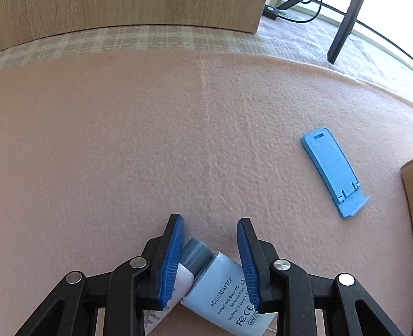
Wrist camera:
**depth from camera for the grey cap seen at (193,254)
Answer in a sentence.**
The estimated depth of the grey cap seen at (193,254) from the camera is 10 centimeters.

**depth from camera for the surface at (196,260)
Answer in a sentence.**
The estimated depth of the surface at (196,260) from the camera is 10 centimeters.

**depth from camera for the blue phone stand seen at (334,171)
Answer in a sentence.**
The estimated depth of the blue phone stand seen at (334,171) from the camera is 16 centimeters.

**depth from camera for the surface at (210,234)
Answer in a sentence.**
The estimated depth of the surface at (210,234) from the camera is 13 centimeters.

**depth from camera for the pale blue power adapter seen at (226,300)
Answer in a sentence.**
The estimated depth of the pale blue power adapter seen at (226,300) from the camera is 9 centimeters.

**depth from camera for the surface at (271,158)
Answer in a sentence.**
The estimated depth of the surface at (271,158) from the camera is 15 centimeters.

